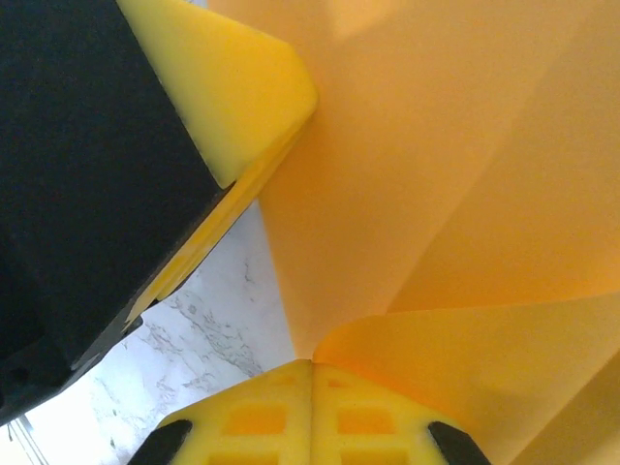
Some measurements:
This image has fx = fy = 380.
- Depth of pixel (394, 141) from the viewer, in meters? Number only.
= 0.083
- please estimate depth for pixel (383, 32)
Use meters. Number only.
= 0.081
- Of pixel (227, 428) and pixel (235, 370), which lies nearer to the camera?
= pixel (227, 428)
